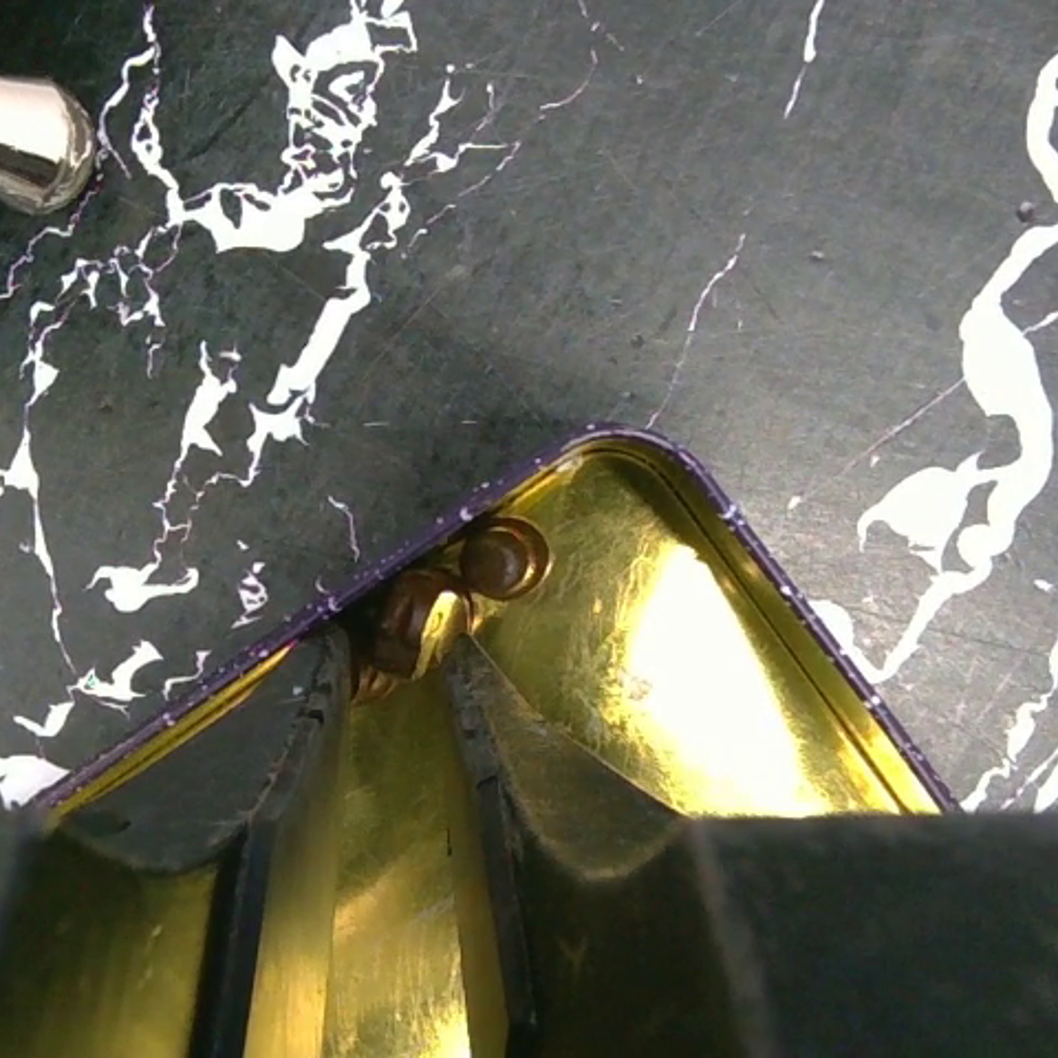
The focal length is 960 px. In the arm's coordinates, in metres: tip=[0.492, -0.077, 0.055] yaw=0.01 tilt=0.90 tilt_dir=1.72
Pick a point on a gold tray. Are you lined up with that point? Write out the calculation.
Gold tray: at (724, 662)
Where the gripper would land if it went straight down: (404, 643)
Gap right in the image: about 0.054 m
Gap up in the image: about -0.004 m
Image right, in the arm's axes = (cos(yaw), sin(yaw)) = (cos(0.01), sin(0.01)) = (1.000, 0.010)
Image up, in the arm's axes = (-sin(yaw), cos(yaw)) = (-0.010, 1.000)
Move = gap right * image right + gap up * image up = 0.054 * (1.000, 0.010) + (-0.004) * (-0.010, 1.000) = (0.054, -0.003) m
Target = tip + move = (0.492, -0.077) + (0.054, -0.003) = (0.546, -0.080) m
Distance to move = sqrt(0.054^2 + (-0.003)^2) = 0.054 m
Lined up (within 0.02 m)? 0.054 >= 0.02, so no
